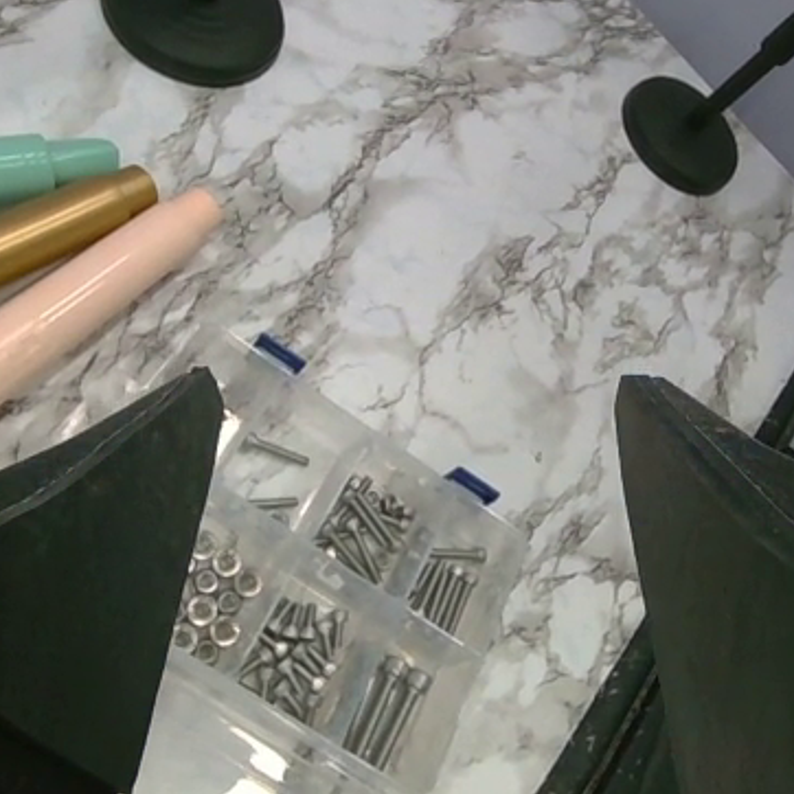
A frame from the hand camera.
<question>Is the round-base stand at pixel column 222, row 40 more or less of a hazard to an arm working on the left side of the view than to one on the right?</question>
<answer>More</answer>
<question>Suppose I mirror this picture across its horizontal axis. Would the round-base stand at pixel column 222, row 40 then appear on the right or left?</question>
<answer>Left</answer>
